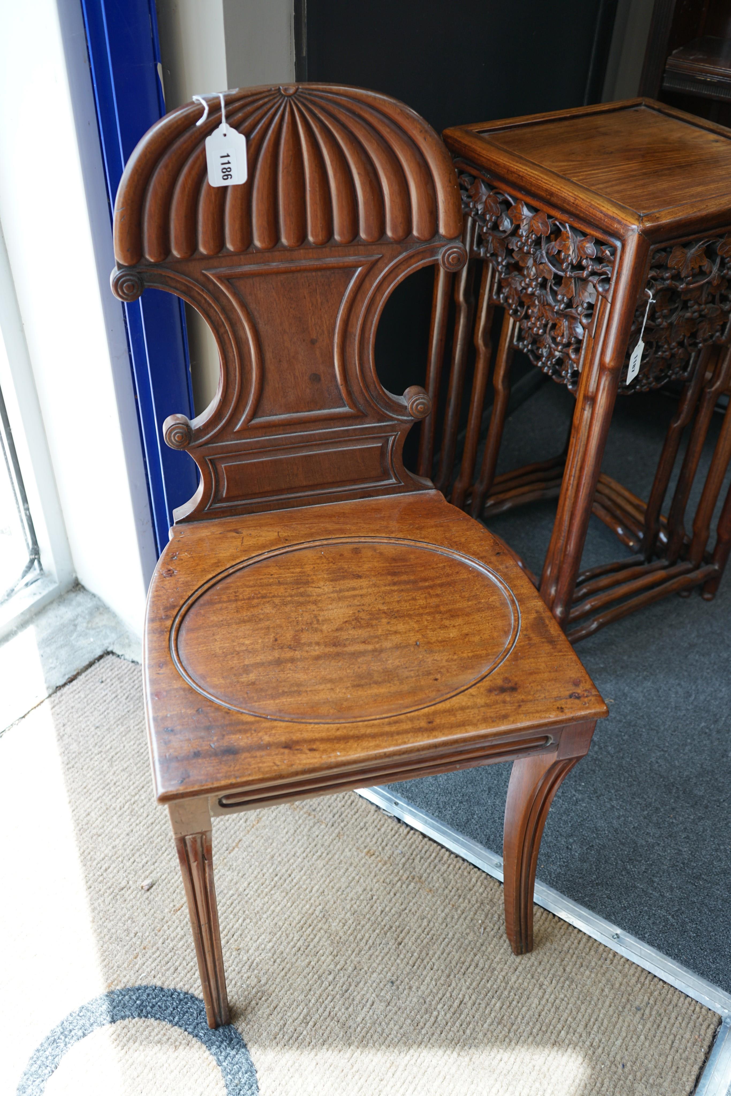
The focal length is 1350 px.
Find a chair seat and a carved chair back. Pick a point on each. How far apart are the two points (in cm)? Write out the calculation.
Chair seat: pixel (346, 652), depth ≈ 123.7 cm
Carved chair back: pixel (293, 284), depth ≈ 133.0 cm
Offset in the image plane ≈ 35.9 cm
Depth offset = 133.0 - 123.7 = 9.3 cm
Straight-line distance = √(offset in the image plane² + depth offset²) = √(35.9² + 9.3²) = 37.1 cm
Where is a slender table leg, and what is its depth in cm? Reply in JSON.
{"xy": [590, 431], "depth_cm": 156.1}
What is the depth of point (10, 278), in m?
1.577
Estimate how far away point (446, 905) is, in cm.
147.4
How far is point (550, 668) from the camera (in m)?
1.225
